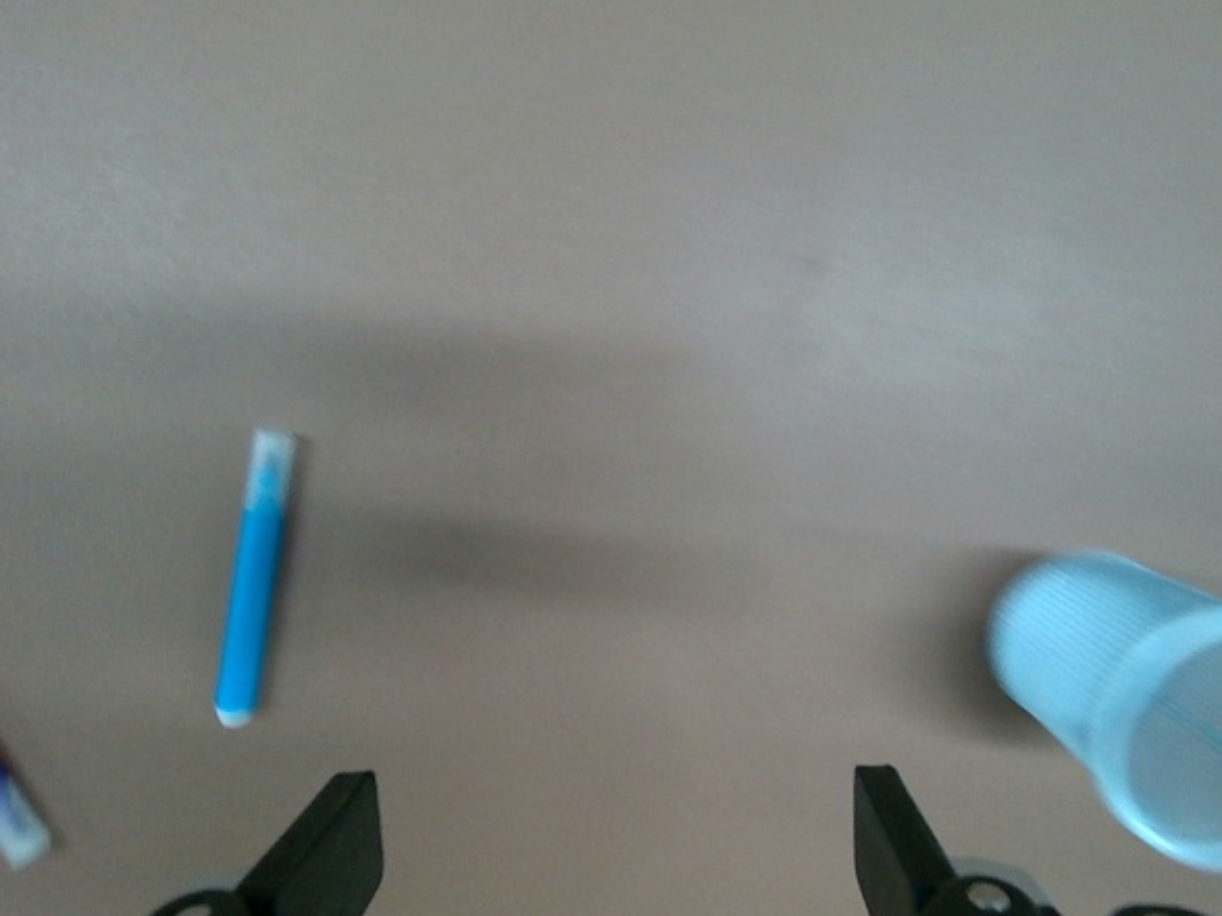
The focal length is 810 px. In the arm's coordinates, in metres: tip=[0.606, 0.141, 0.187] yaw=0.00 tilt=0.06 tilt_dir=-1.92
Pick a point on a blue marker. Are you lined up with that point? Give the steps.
Blue marker: pixel (255, 579)
Going straight down, the gripper lands at: (651, 550)
Error right in the image: about -0.167 m
Error up in the image: about -0.007 m
Image right, in the arm's axes = (cos(yaw), sin(yaw)) = (cos(0.00), sin(0.00)) = (1.000, 0.000)
Image up, in the arm's axes = (-sin(yaw), cos(yaw)) = (0.000, 1.000)
Move = error right * image right + error up * image up = -0.167 * (1.000, 0.000) + (-0.007) * (0.000, 1.000) = (-0.167, -0.007) m
Goal = tip + move = (0.606, 0.141) + (-0.167, -0.007) = (0.439, 0.134) m
Length of the move = sqrt((-0.167)^2 + (-0.007)^2) = 0.167 m
Lined up (within 0.02 m)? 0.167 >= 0.02, so no
